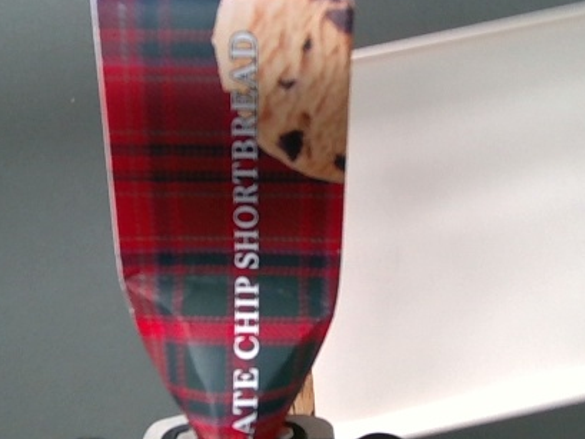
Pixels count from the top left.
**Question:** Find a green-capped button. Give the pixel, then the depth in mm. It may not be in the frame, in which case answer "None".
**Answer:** None

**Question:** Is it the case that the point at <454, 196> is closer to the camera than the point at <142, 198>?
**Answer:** No.

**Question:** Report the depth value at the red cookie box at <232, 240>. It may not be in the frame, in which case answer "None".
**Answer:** 107 mm.

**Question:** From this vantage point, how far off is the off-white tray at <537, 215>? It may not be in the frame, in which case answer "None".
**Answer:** 390 mm.

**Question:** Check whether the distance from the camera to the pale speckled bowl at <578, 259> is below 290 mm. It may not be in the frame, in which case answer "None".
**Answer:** None

